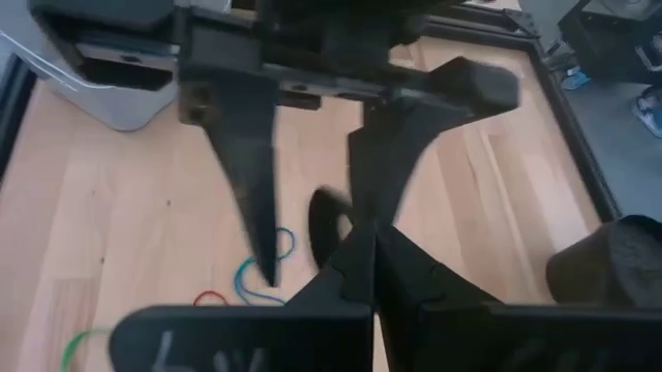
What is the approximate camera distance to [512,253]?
419mm

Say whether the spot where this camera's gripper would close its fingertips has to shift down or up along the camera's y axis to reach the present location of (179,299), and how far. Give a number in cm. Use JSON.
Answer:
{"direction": "down", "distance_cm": 8.5}

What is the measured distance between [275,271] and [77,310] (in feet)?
0.85

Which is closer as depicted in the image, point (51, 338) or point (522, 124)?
point (51, 338)

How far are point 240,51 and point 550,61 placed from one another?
0.66m

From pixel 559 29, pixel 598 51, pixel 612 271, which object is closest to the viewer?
pixel 612 271

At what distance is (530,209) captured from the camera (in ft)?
1.50

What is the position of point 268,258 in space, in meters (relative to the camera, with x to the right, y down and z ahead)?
(-0.023, 0.027, 0.123)

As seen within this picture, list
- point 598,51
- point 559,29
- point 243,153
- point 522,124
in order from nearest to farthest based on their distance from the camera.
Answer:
point 243,153 < point 522,124 < point 598,51 < point 559,29

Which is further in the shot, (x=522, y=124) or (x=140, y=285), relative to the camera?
(x=522, y=124)

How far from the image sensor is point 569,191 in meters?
0.49

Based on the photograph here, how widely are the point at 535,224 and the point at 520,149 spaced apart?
0.12 metres

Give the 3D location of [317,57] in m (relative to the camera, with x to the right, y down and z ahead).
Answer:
(-0.005, -0.049, 0.128)

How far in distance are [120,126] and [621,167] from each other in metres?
2.47

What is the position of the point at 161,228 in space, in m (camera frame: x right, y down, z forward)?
(-0.164, 0.042, 0.325)

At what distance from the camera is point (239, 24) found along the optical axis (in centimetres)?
11.4

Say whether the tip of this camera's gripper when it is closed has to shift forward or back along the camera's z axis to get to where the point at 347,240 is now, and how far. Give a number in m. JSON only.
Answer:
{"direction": "back", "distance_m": 0.020}

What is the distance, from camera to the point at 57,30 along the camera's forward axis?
0.09 m

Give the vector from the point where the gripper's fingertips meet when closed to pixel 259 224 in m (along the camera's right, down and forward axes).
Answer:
(-0.036, -0.005, 0.011)

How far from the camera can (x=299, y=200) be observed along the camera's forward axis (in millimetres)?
374

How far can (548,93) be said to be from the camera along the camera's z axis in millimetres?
568

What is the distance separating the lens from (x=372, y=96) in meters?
0.15

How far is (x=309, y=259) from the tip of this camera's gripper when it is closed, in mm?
251

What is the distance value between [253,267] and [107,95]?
0.678 feet

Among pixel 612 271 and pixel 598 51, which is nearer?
pixel 612 271

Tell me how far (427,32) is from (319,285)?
583mm

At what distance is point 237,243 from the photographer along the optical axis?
0.34 m
